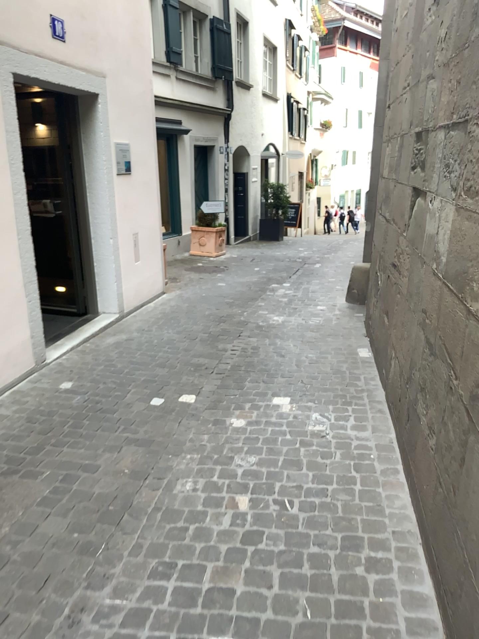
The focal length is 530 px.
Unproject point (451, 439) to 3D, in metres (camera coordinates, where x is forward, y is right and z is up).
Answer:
(1.90, 0.76, -0.45)

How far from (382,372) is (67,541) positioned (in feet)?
7.94

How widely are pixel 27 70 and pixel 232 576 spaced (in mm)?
3464

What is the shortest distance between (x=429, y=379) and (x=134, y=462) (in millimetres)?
1552

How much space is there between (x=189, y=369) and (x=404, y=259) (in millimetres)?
1826

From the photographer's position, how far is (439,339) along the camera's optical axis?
2.14 m

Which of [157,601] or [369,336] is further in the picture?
[369,336]

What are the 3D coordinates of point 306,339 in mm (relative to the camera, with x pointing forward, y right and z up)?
(4805, 617, -243)

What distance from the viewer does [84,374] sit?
12.9 ft

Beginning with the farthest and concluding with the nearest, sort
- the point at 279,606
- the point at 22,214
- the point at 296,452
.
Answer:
the point at 22,214, the point at 296,452, the point at 279,606

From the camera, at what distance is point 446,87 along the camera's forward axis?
7.52ft

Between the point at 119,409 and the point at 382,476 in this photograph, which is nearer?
the point at 382,476

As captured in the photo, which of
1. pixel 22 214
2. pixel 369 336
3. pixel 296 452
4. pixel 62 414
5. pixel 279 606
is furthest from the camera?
pixel 369 336

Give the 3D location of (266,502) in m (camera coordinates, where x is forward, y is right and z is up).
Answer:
(2.43, 0.13, -0.86)

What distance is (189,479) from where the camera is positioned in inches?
104

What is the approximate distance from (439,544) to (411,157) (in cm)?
231

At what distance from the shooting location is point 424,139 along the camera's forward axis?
2.88 meters

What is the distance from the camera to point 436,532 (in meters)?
1.80

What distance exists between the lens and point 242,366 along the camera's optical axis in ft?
13.7

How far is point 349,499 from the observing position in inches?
95.2

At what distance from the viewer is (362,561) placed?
2.04m

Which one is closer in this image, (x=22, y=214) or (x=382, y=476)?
(x=382, y=476)

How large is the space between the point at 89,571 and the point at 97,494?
0.51 meters
